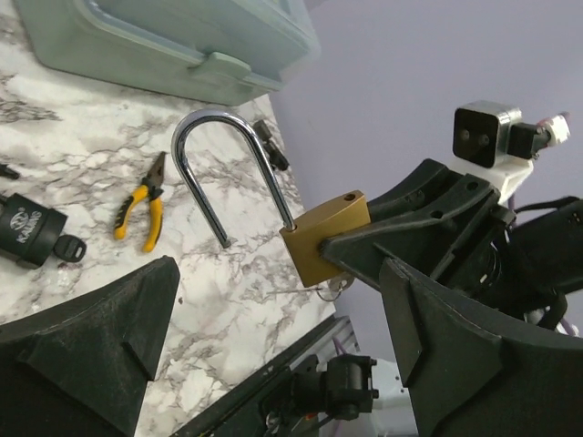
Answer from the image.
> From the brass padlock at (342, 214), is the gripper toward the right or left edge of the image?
Left.
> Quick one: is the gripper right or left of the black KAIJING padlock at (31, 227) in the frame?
Right.
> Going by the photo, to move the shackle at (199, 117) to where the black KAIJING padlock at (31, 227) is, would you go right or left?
Left.
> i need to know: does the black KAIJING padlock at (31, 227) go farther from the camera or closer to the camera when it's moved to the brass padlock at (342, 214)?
Closer.
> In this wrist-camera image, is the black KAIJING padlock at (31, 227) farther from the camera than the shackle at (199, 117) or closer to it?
Farther.
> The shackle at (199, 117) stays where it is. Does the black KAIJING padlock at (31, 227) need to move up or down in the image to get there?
Up.
